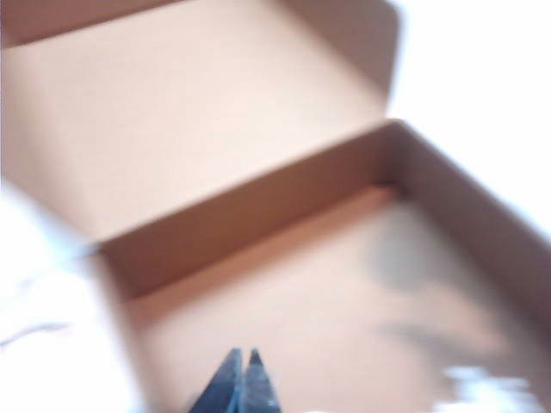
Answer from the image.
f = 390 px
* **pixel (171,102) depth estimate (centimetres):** 24.5
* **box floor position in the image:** (283,292)
